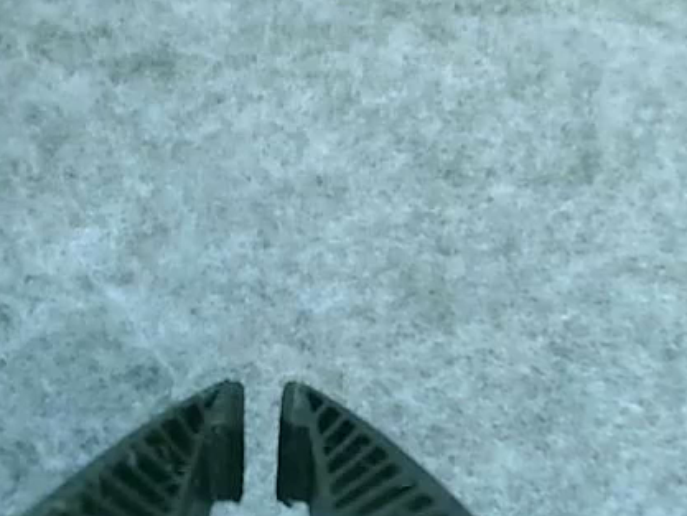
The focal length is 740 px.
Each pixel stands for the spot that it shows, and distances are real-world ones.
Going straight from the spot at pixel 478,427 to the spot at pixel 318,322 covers four centimetres.
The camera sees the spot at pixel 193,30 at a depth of sixteen centimetres.
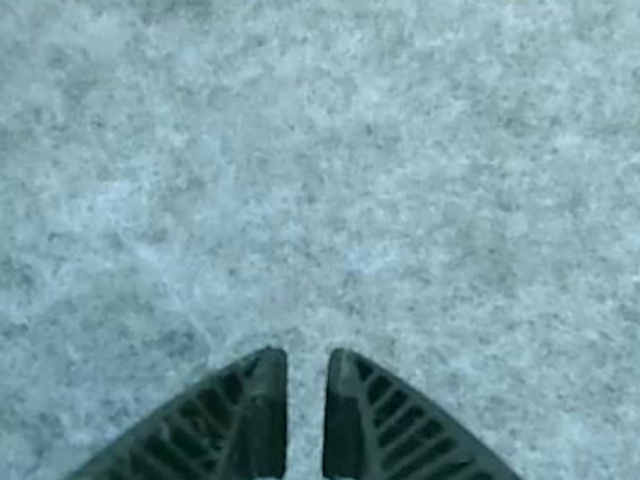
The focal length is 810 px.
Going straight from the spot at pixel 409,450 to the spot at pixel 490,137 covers eight centimetres.
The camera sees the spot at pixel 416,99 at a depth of sixteen centimetres.
